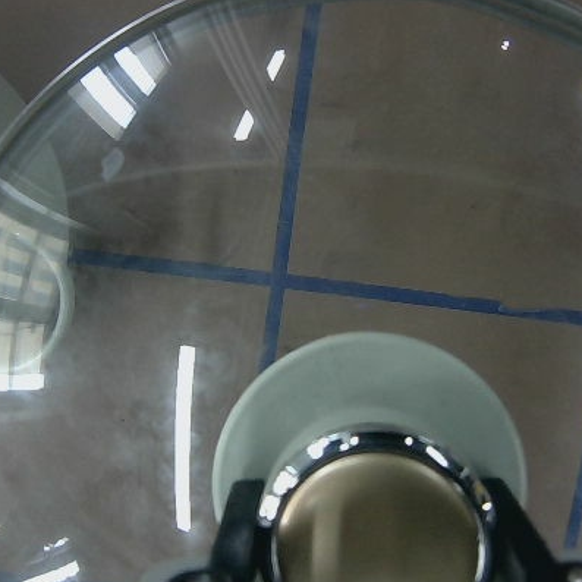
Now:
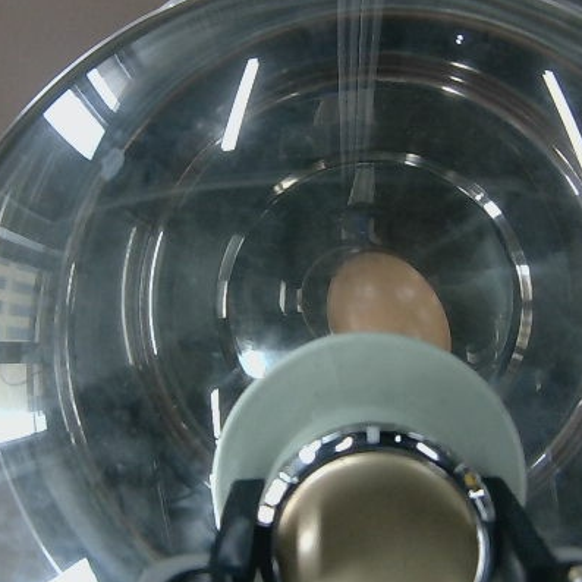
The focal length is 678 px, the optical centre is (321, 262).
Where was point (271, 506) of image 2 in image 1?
moved
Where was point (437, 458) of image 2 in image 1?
moved
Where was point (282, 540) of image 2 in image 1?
moved
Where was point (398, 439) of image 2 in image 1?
moved
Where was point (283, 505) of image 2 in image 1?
moved
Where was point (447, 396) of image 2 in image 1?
moved
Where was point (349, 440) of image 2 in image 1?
moved
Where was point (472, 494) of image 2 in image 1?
moved
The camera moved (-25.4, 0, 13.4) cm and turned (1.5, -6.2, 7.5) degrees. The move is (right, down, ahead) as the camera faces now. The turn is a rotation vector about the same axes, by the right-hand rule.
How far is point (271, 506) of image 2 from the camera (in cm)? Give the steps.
Same point in image 1: it moved, so can't triangulate
Depth by eye: about 13.4 cm
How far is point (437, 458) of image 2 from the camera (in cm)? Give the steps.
Same point in image 1: it moved, so can't triangulate
Depth by eye: about 13.2 cm
